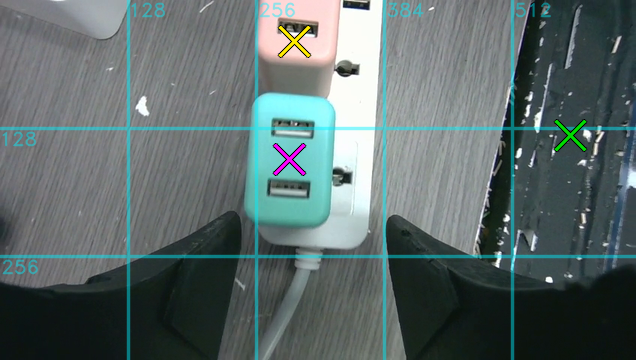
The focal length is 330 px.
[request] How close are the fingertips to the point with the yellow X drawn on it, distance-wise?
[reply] 8.0 cm
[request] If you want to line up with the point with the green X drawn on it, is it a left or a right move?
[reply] right
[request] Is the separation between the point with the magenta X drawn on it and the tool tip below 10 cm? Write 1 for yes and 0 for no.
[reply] 1
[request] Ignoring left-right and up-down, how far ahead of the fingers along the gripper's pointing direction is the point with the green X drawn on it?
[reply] 5.2 cm
